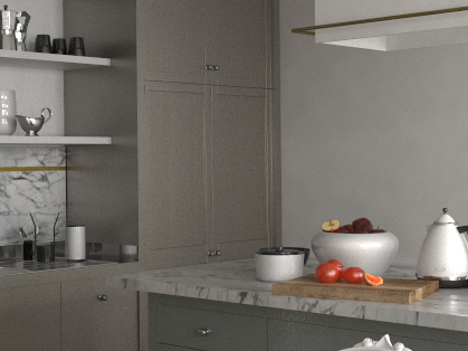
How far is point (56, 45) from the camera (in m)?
4.605
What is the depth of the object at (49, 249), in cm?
459.9
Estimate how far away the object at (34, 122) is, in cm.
450.4
